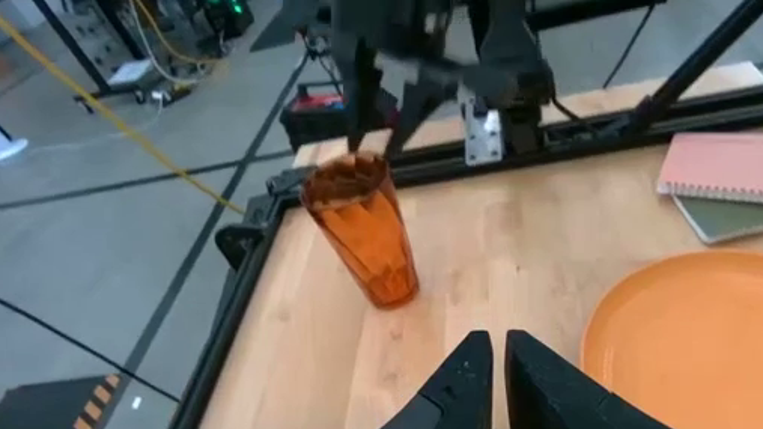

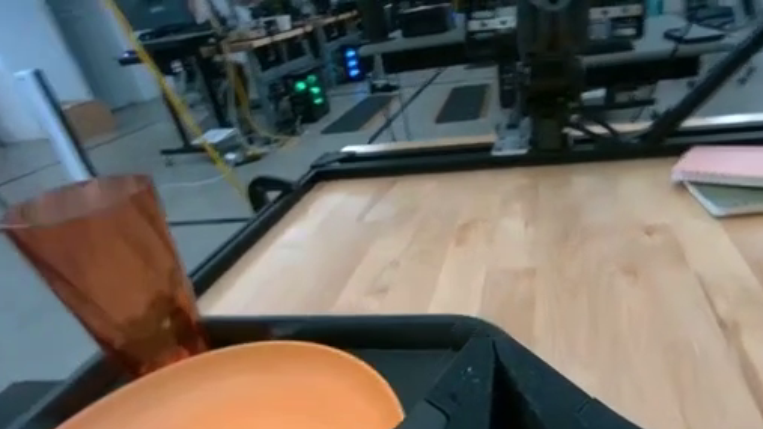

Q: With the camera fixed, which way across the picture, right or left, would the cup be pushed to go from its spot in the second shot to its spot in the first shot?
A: right
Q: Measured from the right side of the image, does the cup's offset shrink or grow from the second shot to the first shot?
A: shrink
